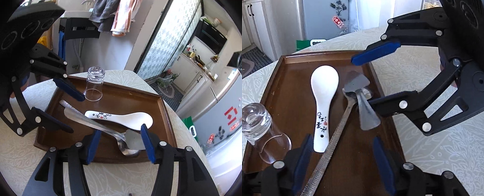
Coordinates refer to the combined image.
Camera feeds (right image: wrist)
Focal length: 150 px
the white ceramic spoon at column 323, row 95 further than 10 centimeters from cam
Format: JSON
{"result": true}

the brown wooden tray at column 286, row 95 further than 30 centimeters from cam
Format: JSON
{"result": false}

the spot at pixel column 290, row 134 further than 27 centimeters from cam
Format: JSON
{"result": false}

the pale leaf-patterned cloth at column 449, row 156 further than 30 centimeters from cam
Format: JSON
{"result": false}

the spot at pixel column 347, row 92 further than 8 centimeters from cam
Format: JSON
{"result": true}

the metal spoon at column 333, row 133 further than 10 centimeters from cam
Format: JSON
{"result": true}

